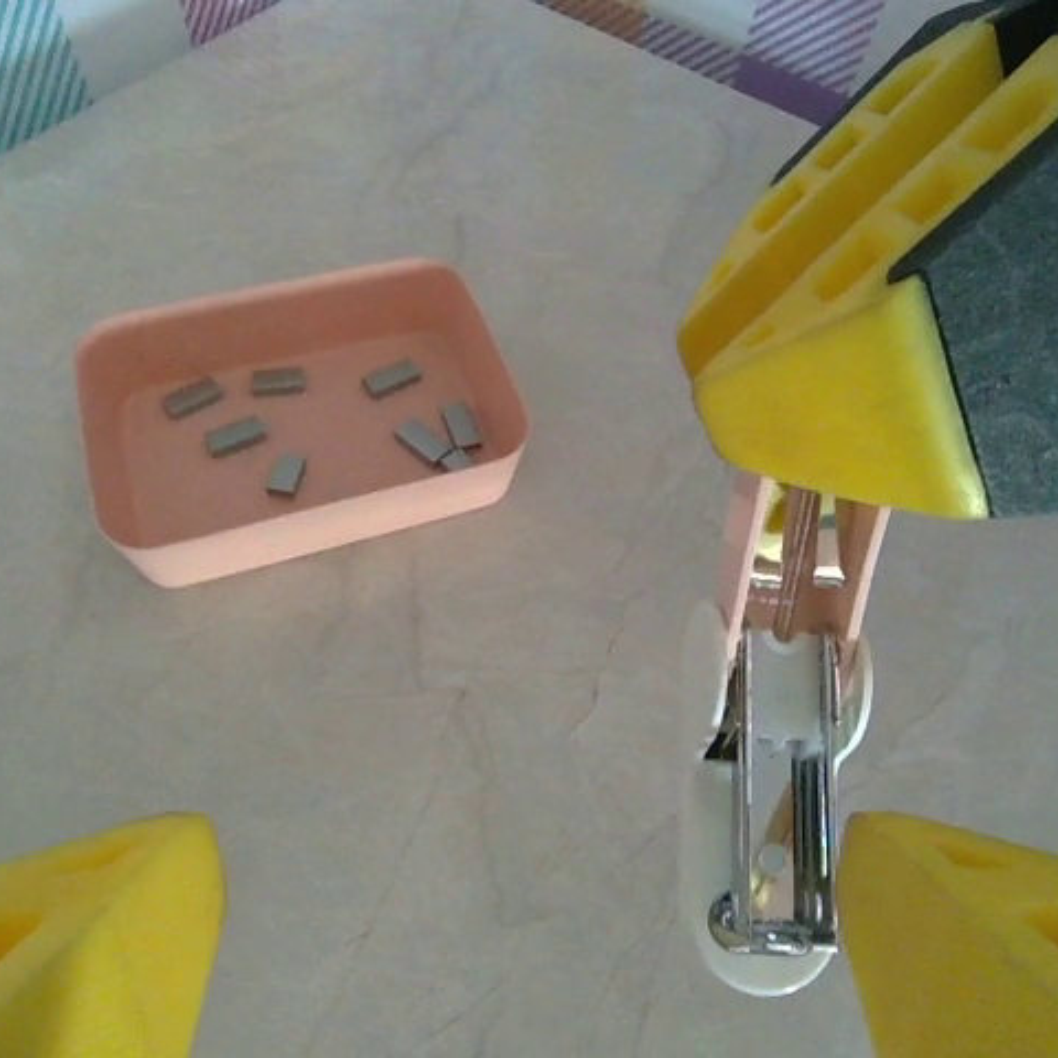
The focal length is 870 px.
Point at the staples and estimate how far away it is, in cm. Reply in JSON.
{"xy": [232, 437], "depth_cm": 40.5}
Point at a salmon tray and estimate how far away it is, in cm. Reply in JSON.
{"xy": [307, 530], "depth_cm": 35.8}
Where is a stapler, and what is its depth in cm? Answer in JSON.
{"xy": [785, 750], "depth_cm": 14.6}
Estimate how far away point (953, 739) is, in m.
0.360
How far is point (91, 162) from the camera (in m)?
0.515
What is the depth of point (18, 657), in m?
0.347
